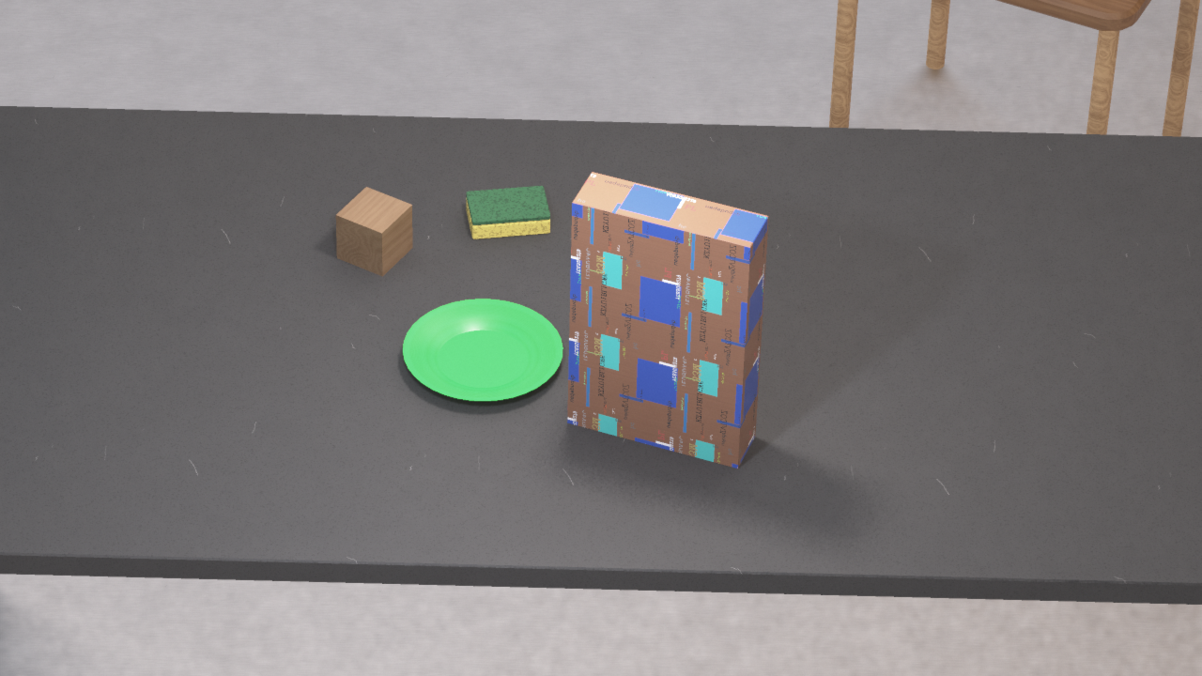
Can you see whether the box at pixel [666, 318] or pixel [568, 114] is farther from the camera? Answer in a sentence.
Of the box at pixel [666, 318] and pixel [568, 114], the one farther from the camera is pixel [568, 114].
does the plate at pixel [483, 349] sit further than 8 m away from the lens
No.
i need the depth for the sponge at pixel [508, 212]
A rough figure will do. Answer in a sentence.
In camera coordinates, the sponge at pixel [508, 212] has a depth of 4.5 m.
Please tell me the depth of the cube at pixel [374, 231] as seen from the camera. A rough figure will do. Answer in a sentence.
The distance between the camera and the cube at pixel [374, 231] comes out to 4.4 m.
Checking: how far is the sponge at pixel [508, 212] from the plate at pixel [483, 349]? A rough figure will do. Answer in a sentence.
Measured in 3D, the distance from the sponge at pixel [508, 212] to the plate at pixel [483, 349] is 0.2 m.
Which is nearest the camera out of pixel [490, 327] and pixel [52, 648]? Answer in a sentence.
Of pixel [490, 327] and pixel [52, 648], the camera is closer to pixel [490, 327].
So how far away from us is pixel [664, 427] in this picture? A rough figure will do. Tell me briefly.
In camera coordinates, pixel [664, 427] has a depth of 4.2 m.
